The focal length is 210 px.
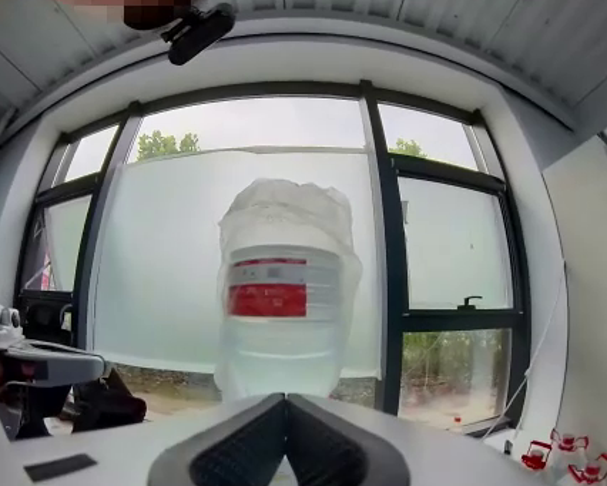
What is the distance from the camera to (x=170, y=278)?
3.176ft

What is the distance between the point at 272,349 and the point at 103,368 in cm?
23.8

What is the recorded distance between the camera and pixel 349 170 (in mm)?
1167

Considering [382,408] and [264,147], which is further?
[264,147]

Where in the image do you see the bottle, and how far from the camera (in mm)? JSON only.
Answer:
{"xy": [284, 291], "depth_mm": 338}

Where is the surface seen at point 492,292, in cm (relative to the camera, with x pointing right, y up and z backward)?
(104.6, -22.6, -96.2)

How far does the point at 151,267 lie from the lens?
98.2cm

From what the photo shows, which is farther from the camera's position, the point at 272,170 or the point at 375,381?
the point at 272,170

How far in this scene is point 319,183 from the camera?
44.71 inches

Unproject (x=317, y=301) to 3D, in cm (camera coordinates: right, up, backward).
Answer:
(2.3, -9.4, -34.1)

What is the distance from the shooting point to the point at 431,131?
133.7cm

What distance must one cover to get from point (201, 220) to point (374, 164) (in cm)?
94.0

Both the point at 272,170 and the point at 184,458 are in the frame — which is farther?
the point at 272,170

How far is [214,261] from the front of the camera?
999 millimetres

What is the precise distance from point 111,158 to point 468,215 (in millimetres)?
2159

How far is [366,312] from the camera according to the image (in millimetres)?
930

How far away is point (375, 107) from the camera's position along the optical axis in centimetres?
122.7

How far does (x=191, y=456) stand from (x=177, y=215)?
1231 millimetres
